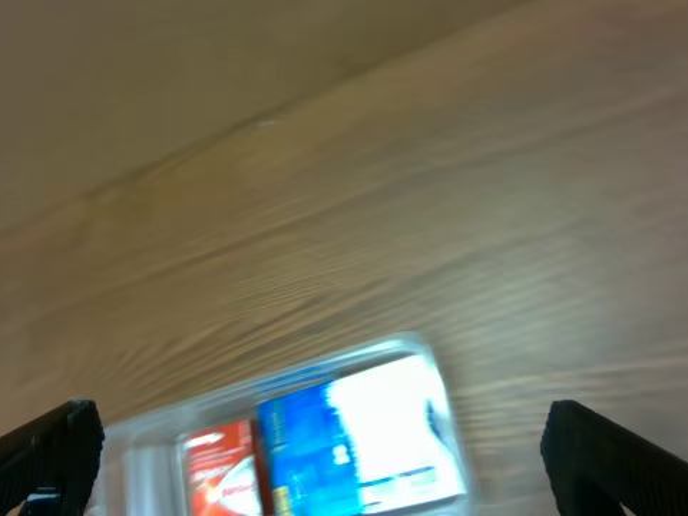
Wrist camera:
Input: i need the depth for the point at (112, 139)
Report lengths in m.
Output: 0.574
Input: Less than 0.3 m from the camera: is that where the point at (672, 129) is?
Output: nope
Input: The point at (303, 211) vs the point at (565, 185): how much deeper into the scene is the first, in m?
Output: 0.090
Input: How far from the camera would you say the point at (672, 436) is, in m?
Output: 0.358
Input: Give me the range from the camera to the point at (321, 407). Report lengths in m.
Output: 0.416
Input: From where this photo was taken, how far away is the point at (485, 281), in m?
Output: 0.436
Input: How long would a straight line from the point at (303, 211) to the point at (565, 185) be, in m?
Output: 0.265
